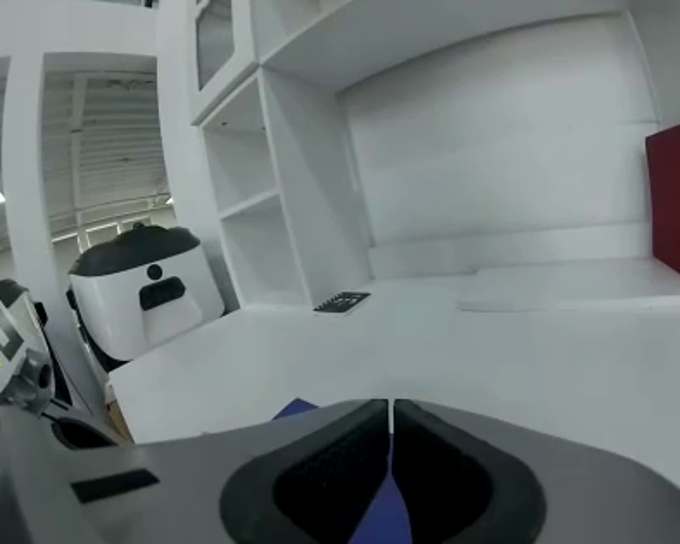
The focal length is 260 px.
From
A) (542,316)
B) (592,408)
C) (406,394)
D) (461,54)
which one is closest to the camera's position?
(592,408)

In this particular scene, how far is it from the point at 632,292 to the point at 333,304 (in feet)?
1.65

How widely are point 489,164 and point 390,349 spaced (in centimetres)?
43.8

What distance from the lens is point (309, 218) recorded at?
539mm

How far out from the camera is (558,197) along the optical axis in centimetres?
39.5

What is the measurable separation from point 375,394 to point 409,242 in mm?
449

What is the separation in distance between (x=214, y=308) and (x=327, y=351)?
0.87m

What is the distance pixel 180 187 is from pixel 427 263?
4.998 feet

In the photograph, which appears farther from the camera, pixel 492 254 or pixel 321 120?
pixel 321 120

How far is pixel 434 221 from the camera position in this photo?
1.916ft

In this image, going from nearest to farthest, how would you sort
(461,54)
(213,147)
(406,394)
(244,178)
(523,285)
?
(406,394)
(523,285)
(461,54)
(213,147)
(244,178)

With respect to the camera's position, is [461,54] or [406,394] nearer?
[406,394]

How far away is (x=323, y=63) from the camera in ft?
1.55

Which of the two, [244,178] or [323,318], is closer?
[323,318]

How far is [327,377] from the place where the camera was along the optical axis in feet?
0.96

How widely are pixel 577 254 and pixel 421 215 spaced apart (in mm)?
357

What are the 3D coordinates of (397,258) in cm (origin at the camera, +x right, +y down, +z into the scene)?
(14.3, -3.5, 63.7)

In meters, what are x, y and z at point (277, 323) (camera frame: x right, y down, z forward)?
(-0.128, 0.103, 0.523)

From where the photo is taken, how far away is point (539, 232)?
0.42m

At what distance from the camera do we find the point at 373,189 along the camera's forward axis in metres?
0.66

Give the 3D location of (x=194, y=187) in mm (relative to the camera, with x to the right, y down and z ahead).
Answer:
(-789, -444, 1317)

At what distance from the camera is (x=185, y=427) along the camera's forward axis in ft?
0.83

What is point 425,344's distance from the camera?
0.30 m
